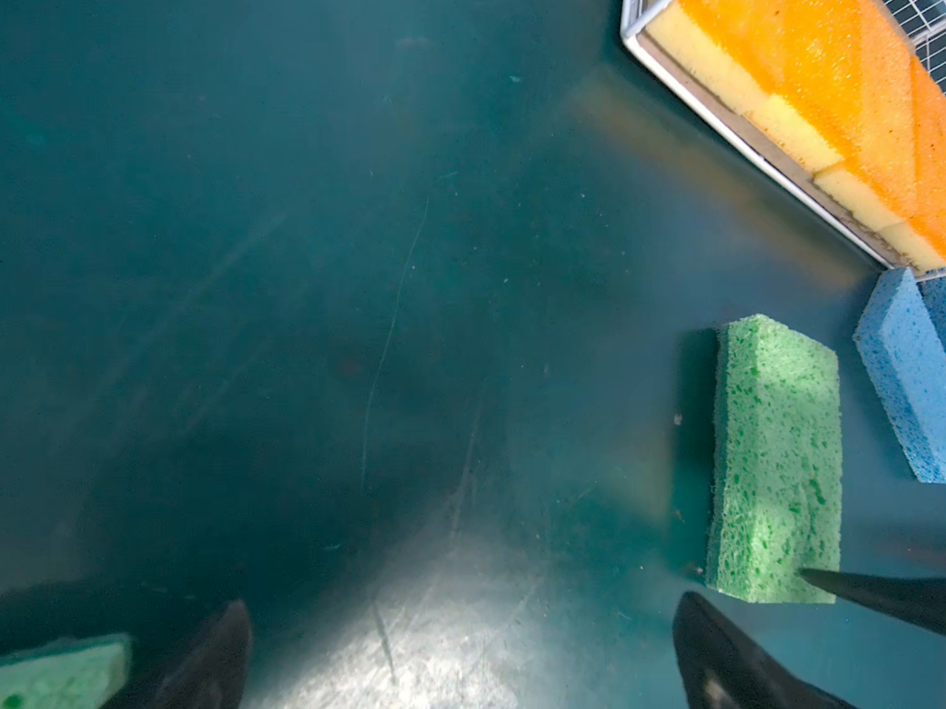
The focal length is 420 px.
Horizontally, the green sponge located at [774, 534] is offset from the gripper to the right.
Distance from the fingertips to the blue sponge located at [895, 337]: 12.9in.
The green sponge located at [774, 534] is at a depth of 6.9in.
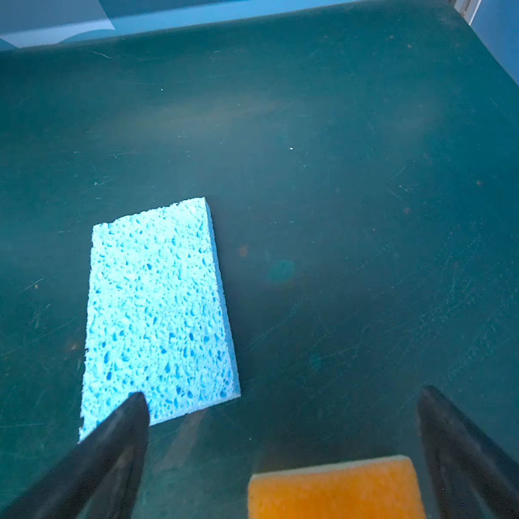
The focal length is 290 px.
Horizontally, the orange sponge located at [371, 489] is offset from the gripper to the right.
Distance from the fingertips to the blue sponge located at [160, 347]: 3.3in.
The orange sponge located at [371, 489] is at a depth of 4.7in.
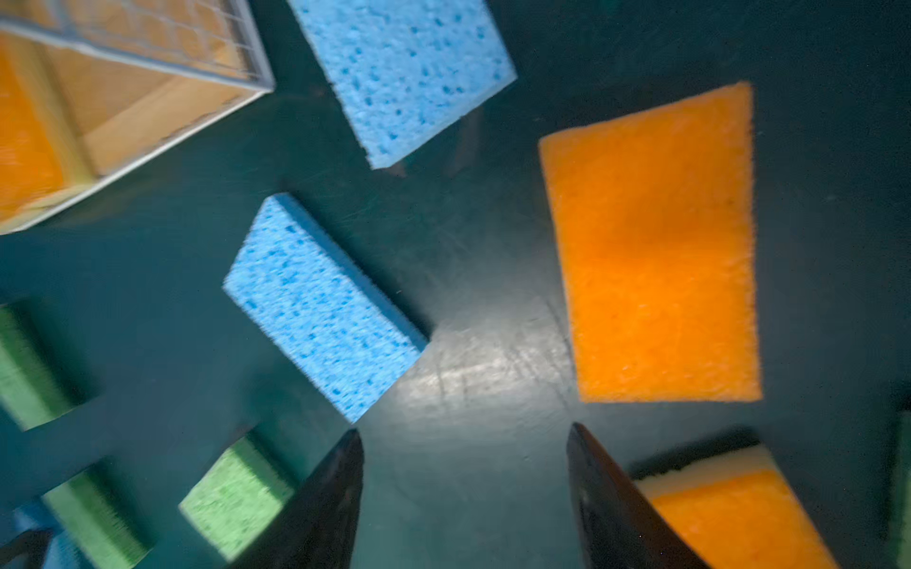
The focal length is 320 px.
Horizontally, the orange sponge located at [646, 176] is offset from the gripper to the right.
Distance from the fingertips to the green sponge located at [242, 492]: 10.3in.
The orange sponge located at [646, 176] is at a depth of 4.8in.
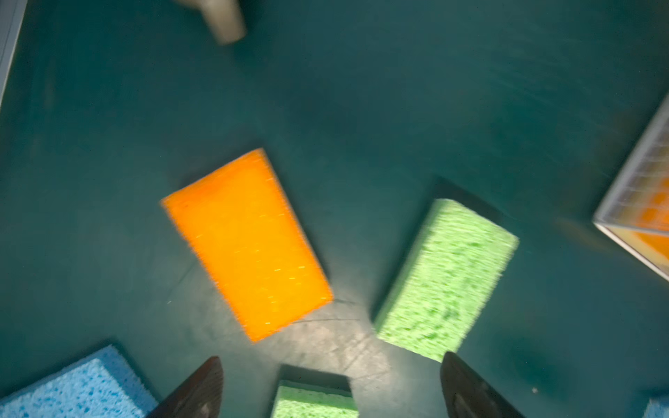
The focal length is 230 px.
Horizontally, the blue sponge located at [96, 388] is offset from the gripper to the left.
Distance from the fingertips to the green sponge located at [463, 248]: 5.6in.
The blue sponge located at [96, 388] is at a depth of 6.7in.
